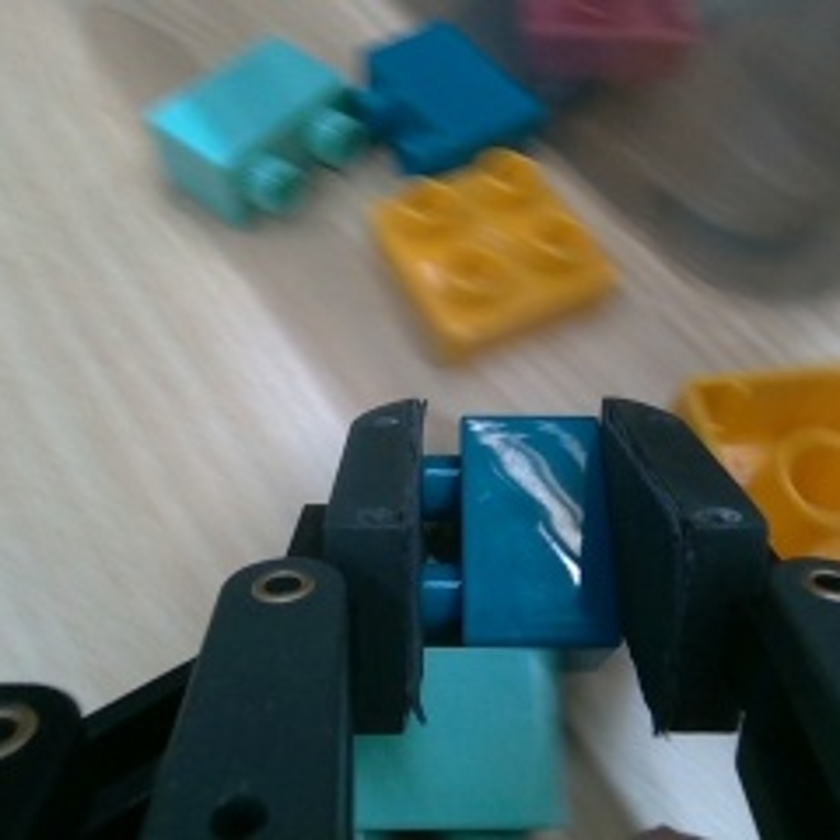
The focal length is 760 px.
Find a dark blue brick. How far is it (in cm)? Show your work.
Location: (540, 526)
Endpoints: (465, 535), (608, 532)
Apparent size = √((608 - 465)² + (535 - 532)²) = 143 px
Physical size ≈ 1.5 cm
Distance = focal length × physical size / apparent size = 760 × 1.5 / 143 = 8.0 cm
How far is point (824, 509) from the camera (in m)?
0.113
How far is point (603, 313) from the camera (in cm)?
13.4
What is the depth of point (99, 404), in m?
0.120
